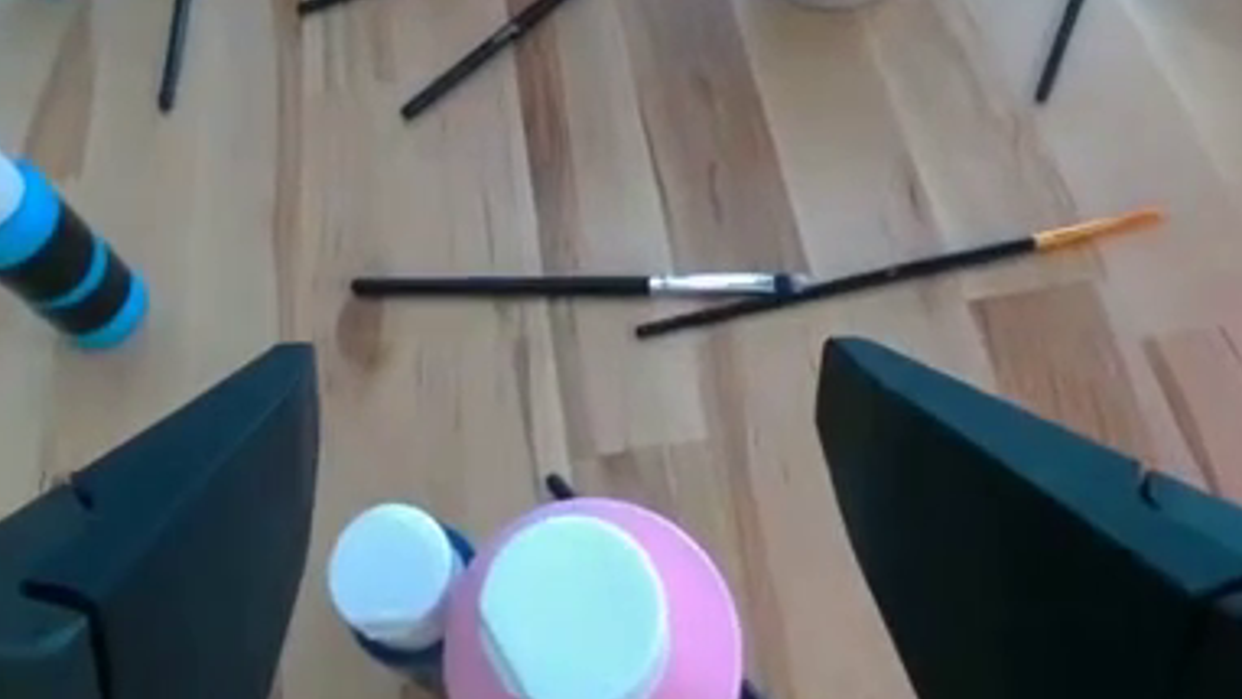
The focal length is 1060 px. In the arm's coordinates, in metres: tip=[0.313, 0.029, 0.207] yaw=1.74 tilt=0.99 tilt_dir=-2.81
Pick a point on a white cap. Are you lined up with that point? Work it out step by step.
White cap: at (573, 606)
Spot straight below the gripper: (650, 544)
Gap right in the picture ≈ -0.012 m
Gap up in the picture ≈ -0.008 m
Picture right, in the arm's axes = (cos(yaw), sin(yaw)) = (cos(1.74), sin(1.74)) = (-0.168, 0.986)
Picture up, in the arm's axes = (-sin(yaw), cos(yaw)) = (-0.986, -0.168)
Move = gap right × picture right + gap up × picture up = -0.012 × (-0.168, 0.986) + (-0.008) × (-0.986, -0.168) = (0.010, -0.010) m
Goal = tip + move = (0.313, 0.029) + (0.010, -0.010) = (0.323, 0.019) m
Length of the move = √(0.010² + (-0.010)²) = 0.014 m
Lined up (within 0.02 m)? 0.014 < 0.02, so yes
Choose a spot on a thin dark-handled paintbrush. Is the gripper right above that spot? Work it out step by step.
Thin dark-handled paintbrush: at (1064, 235)
Spot straight below the gripper: (650, 544)
Gap right in the picture ≈ 0.127 m
Gap up in the picture ≈ 0.140 m
Picture right, in the arm's axes = (cos(yaw), sin(yaw)) = (cos(1.74), sin(1.74)) = (-0.168, 0.986)
Picture up, in the arm's axes = (-sin(yaw), cos(yaw)) = (-0.986, -0.168)
Move = gap right × picture right + gap up × picture up = 0.127 × (-0.168, 0.986) + 0.140 × (-0.986, -0.168) = (-0.159, 0.102) m
Goal = tip + move = (0.313, 0.029) + (-0.159, 0.102) = (0.154, 0.131) m
Length of the move = √((-0.159)² + 0.102²) = 0.189 m
Lined up (within 0.02 m)? 0.189 ≥ 0.02, so no
